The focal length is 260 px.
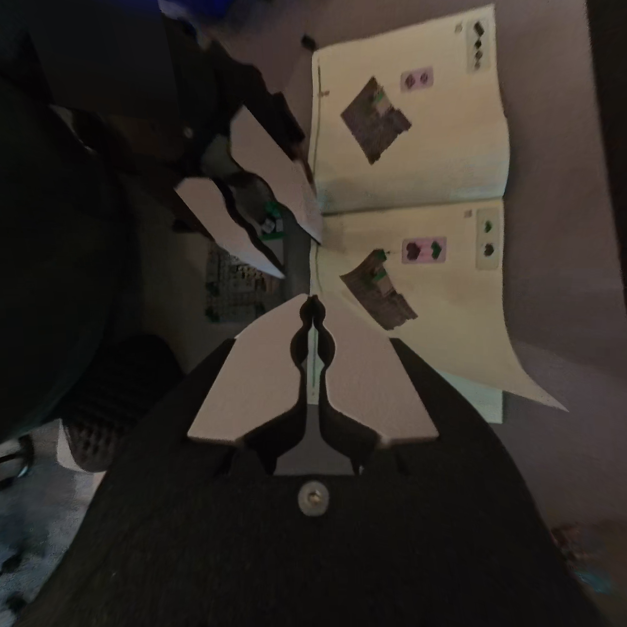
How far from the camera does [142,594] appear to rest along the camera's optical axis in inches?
1.53

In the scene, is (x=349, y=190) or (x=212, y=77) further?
(x=349, y=190)

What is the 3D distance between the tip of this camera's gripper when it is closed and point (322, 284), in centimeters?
13.3

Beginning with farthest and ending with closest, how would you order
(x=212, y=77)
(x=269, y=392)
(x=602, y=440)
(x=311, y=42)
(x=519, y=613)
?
(x=311, y=42), (x=602, y=440), (x=212, y=77), (x=269, y=392), (x=519, y=613)

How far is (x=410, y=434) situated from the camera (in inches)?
2.53

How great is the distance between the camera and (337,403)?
2.83 inches

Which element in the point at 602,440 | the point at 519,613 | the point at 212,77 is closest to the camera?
the point at 519,613

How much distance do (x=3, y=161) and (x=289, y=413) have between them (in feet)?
1.148

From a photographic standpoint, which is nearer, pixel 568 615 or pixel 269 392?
pixel 568 615

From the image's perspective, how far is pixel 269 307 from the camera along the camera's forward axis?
11.28 inches

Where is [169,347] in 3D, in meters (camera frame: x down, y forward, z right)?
(0.042, 0.325, -0.178)

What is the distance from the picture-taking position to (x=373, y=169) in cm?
24.9

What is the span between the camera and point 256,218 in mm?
302

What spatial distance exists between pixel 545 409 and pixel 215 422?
0.273 m

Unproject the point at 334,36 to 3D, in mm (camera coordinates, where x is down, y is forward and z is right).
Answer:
(-308, 292, 23)

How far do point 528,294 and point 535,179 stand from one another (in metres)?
0.103

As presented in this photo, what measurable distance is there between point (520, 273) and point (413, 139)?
0.508 ft

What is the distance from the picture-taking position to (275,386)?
7.7cm

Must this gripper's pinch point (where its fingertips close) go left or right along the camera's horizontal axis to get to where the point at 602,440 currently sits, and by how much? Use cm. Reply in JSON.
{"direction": "right", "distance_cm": 23.0}

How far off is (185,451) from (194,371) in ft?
0.087

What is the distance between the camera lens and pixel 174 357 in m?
0.322

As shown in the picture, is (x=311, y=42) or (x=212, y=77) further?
(x=311, y=42)

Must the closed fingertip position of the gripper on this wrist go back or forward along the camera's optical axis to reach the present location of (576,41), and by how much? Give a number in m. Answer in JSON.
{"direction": "forward", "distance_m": 0.087}

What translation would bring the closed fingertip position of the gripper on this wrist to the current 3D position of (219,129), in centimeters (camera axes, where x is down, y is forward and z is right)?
(-10.6, 2.0, -5.9)

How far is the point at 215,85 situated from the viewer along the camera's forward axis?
149 mm

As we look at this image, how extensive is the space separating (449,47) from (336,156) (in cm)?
15.0

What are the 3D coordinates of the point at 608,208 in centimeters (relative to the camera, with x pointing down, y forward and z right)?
(-8.7, 21.8, 24.4)
